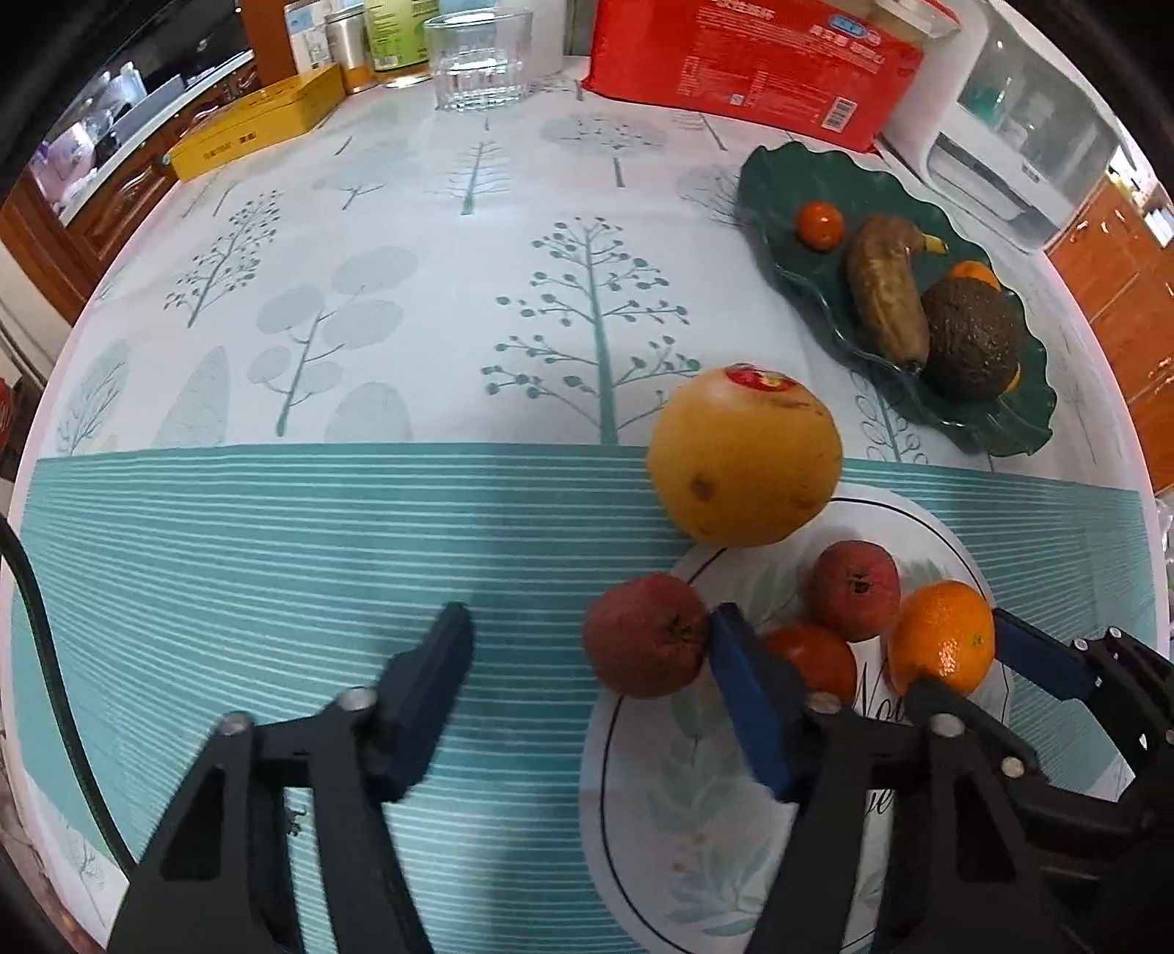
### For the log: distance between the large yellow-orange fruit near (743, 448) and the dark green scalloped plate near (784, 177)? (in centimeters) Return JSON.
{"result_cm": 22.7}

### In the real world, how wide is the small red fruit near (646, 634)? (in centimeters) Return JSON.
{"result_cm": 3.2}

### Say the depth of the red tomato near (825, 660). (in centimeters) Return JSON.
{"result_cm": 10.9}

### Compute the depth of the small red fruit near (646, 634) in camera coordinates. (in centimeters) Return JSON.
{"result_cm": 10.3}

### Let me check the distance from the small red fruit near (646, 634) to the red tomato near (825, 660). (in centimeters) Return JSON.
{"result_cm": 5.6}

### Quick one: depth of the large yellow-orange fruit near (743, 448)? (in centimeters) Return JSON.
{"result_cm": 10.3}

